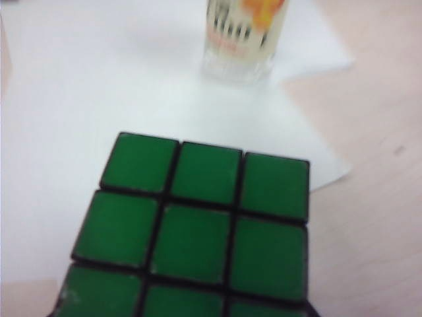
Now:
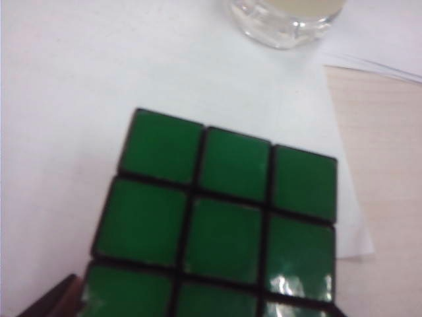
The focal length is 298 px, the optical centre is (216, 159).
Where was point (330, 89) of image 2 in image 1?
[288, 94]
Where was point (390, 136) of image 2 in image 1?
[334, 106]
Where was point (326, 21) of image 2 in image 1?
[271, 58]
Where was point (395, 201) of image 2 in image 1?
[351, 141]
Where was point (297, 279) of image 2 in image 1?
moved
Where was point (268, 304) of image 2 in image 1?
moved
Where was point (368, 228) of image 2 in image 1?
[342, 161]
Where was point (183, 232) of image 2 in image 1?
moved
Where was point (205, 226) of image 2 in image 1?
moved
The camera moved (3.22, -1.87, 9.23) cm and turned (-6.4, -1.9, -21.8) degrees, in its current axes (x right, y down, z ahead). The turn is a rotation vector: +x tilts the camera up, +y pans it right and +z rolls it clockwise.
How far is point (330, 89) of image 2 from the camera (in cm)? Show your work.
In image 1: (288, 94)
Lens distortion: small
Without the rotation = (288, 94) rotated by (6.4, 1.9, 21.8) degrees = (326, 93)
Parallax in x = 326 − 330 = -4 px, too small to triangulate
Depth by eye ≈ 16.7 cm
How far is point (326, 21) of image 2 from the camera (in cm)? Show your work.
In image 1: (271, 58)
Lens distortion: small
Without the rotation = (271, 58) rotated by (6.4, 1.9, 21.8) degrees = (325, 51)
Parallax in y = 51 − 21 = 30 px
Pixels from centre = 51 − 159 = -108 px
Depth = (focal length × move down − pixels from centre × move ahead) ÷ parallax = (298 × (-1.87) − (-108) × 9.23) ÷ 30 = (-557.26 − (-996.84)) ÷ 30 = 439.58 ÷ 30 = 14.7 cm
